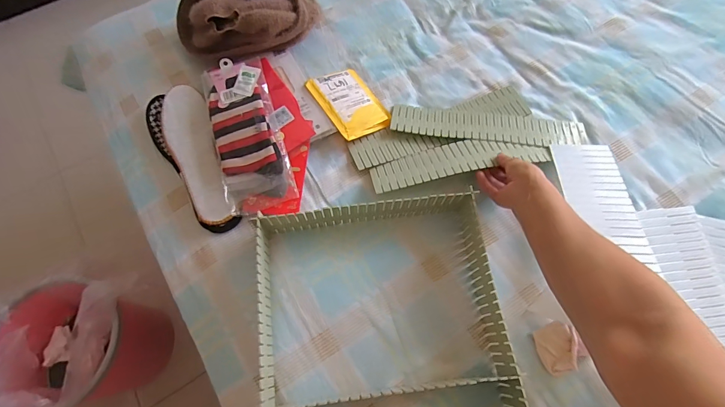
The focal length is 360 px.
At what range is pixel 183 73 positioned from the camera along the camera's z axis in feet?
2.124

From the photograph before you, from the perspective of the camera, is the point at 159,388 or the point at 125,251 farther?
the point at 125,251

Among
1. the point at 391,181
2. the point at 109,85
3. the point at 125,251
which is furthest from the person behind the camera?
the point at 125,251

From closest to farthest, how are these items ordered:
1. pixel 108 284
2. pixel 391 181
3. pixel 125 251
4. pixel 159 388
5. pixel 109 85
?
pixel 391 181 → pixel 109 85 → pixel 108 284 → pixel 159 388 → pixel 125 251

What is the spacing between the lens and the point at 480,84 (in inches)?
25.69

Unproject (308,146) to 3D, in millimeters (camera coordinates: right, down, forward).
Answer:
(-85, -90, 579)

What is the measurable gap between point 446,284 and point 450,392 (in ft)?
0.463

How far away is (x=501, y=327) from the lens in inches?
17.85

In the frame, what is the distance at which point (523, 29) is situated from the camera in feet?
2.253

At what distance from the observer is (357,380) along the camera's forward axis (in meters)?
0.477

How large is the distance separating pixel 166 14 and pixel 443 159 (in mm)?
576

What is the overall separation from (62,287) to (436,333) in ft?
2.597

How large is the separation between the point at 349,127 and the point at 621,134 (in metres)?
0.453

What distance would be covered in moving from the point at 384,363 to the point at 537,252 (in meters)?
0.243

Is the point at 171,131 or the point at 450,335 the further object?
the point at 171,131

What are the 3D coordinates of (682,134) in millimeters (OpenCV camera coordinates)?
(539, -116, 614)

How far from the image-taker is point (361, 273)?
1.718 ft

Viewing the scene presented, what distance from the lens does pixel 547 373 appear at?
19.14 inches

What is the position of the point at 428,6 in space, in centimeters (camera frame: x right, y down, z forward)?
(13.0, -38.8, 71.5)

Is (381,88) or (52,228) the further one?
(52,228)

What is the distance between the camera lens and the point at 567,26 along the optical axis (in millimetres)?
681

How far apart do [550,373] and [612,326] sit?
245 millimetres

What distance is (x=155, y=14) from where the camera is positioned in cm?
67.4
